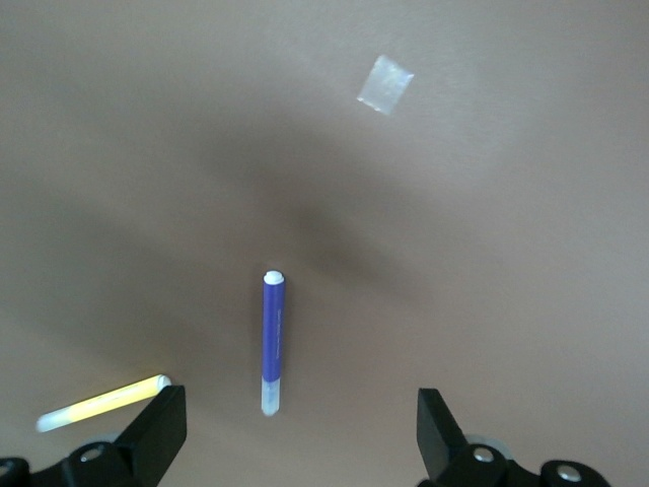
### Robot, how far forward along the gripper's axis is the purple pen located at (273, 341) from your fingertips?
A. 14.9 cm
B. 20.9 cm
A.

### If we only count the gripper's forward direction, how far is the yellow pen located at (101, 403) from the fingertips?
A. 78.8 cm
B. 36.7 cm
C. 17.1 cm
C.

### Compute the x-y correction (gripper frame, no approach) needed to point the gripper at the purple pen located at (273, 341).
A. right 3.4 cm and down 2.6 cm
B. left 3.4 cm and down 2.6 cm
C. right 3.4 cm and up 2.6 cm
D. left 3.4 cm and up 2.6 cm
B.

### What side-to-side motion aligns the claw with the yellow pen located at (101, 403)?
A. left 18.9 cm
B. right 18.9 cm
A.

